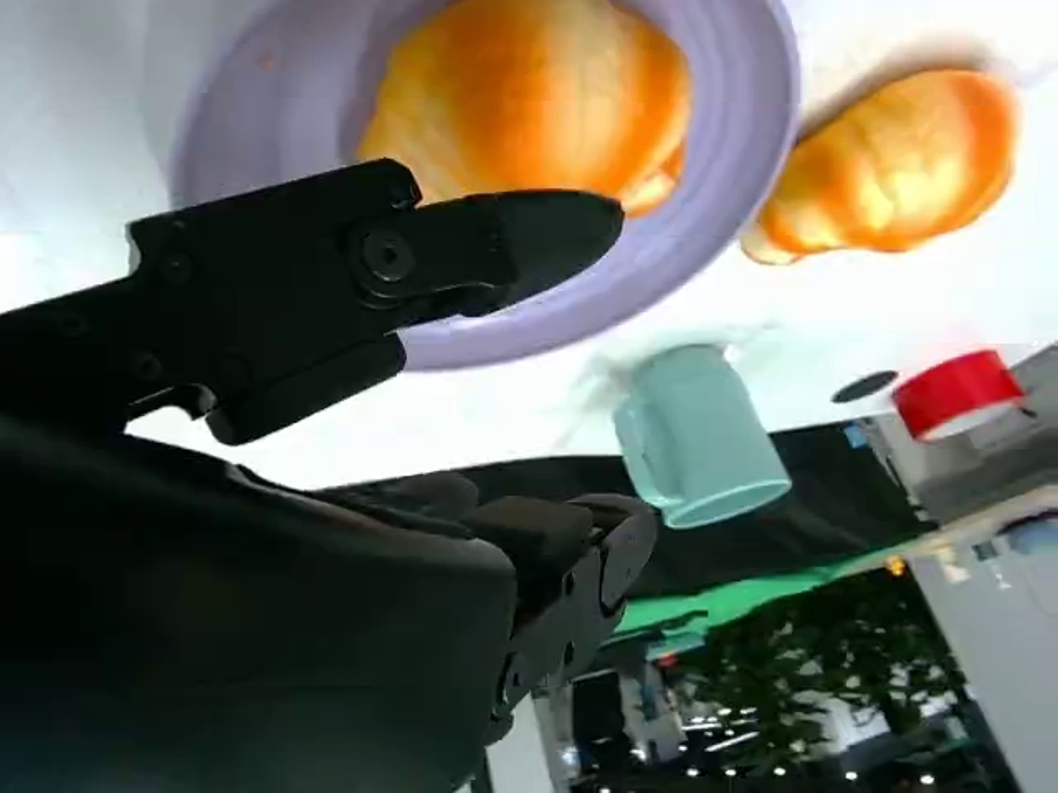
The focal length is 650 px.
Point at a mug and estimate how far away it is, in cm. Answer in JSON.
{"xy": [703, 461], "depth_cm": 36.3}
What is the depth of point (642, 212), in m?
0.21
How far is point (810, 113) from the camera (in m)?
0.24
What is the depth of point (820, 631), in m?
3.62
